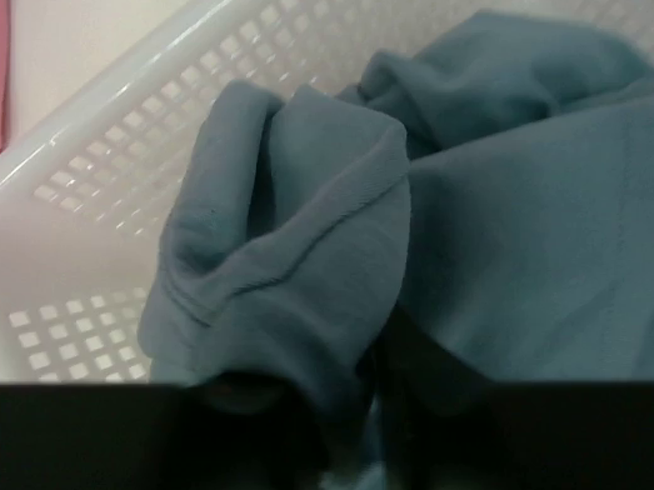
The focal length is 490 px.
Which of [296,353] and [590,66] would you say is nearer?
[296,353]

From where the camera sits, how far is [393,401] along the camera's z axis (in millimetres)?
89

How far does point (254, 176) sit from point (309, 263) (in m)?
0.054

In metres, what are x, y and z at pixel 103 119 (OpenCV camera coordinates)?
(-0.093, -0.053, 0.209)

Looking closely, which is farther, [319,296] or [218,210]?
[218,210]

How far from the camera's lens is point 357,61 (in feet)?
0.836

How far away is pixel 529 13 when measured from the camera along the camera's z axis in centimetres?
26.7

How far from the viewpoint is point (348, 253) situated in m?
0.103

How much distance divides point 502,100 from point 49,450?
195 millimetres

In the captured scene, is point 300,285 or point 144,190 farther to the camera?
point 144,190

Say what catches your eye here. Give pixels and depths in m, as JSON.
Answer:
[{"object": "basket wall", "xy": [103, 96], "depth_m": 0.204}, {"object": "t-shirt", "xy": [552, 183], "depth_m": 0.146}]

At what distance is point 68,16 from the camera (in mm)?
339

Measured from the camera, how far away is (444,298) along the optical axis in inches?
6.00

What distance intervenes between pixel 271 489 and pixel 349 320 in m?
0.037

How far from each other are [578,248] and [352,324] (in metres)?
0.087

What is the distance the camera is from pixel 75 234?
249 mm

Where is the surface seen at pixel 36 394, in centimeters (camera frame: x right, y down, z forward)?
(-2.1, 1.1, 3.6)

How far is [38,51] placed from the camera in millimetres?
341
